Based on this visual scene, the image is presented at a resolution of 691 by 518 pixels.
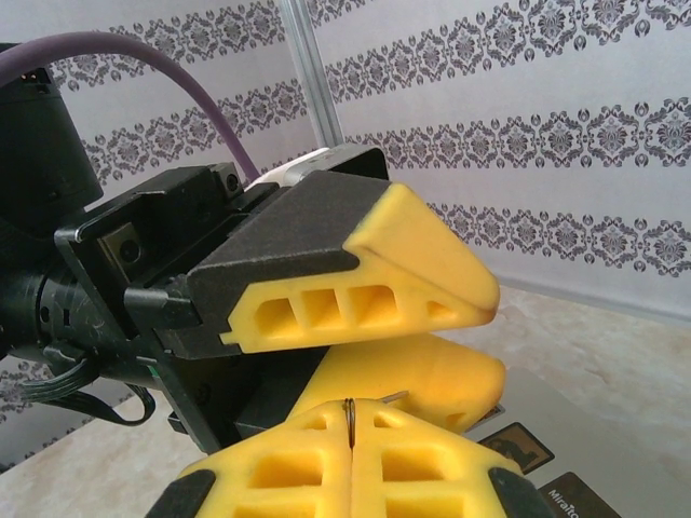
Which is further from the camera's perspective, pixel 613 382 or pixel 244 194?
pixel 613 382

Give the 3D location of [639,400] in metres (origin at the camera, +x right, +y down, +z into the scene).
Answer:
(0.279, 0.130, 0.399)

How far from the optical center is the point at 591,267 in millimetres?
568

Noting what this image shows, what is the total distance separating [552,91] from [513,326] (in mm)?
296

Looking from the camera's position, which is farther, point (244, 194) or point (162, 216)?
point (244, 194)

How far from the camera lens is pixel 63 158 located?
6.02 inches

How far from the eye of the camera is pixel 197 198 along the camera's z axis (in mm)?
124

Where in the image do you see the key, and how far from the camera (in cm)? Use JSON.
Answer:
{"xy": [350, 410], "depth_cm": 8.4}

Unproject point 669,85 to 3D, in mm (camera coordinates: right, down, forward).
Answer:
(326, -179, 422)

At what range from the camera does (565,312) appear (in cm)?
54.5

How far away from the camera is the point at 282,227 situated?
3.99 inches

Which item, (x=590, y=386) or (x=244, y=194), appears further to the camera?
(x=590, y=386)

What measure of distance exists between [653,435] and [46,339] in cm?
44.8

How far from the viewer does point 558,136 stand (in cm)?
52.9

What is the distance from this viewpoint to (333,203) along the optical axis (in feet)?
0.35

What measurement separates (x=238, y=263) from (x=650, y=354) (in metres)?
0.51

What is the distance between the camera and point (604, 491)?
0.826 feet

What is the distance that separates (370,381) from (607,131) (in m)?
0.50
